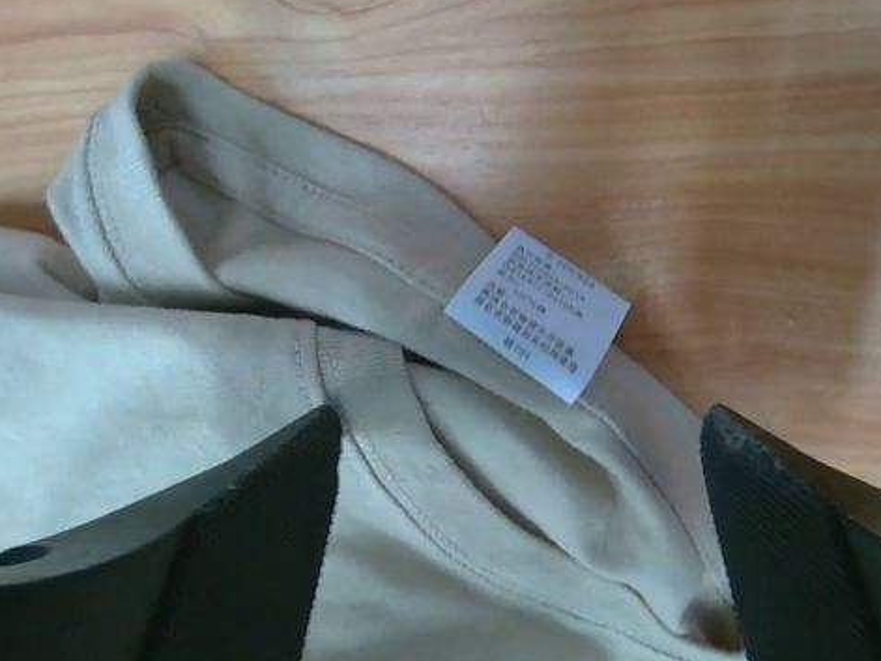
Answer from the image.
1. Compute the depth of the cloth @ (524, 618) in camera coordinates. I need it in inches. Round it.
around 7 in
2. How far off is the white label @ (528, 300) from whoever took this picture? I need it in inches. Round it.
around 6 in
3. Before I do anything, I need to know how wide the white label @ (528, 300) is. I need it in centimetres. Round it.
around 3 cm
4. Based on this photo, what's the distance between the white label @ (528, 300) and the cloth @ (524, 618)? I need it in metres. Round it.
around 0.08 m
